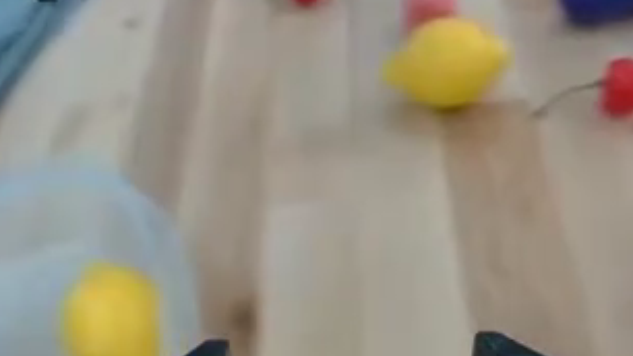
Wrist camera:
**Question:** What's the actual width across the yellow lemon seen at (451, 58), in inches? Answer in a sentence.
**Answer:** The span of the yellow lemon seen at (451, 58) from edge to edge is 1.9 inches.

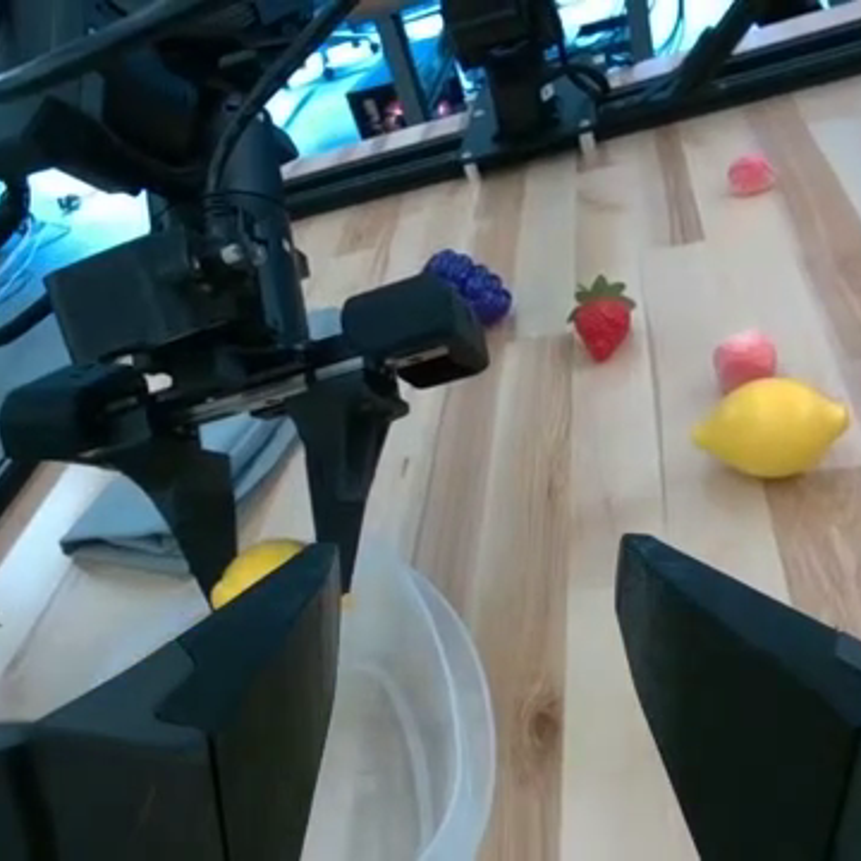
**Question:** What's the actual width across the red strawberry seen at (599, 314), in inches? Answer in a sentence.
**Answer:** The span of the red strawberry seen at (599, 314) from edge to edge is 1.4 inches.

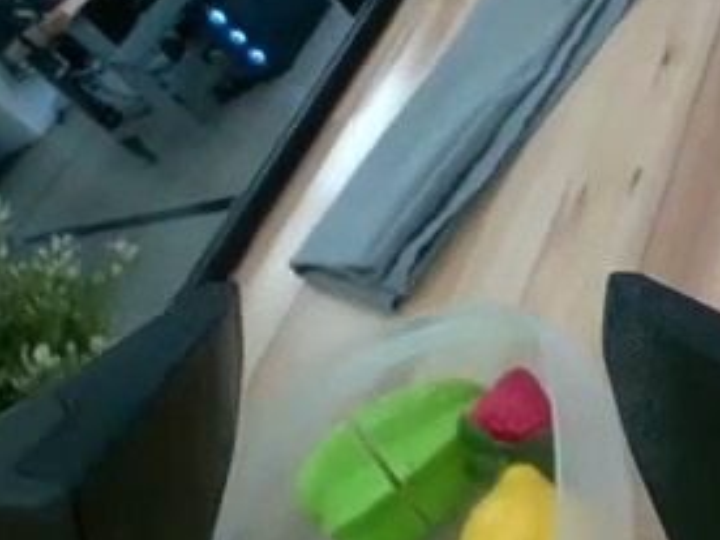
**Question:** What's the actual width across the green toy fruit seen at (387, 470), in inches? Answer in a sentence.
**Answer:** The span of the green toy fruit seen at (387, 470) from edge to edge is 2.4 inches.

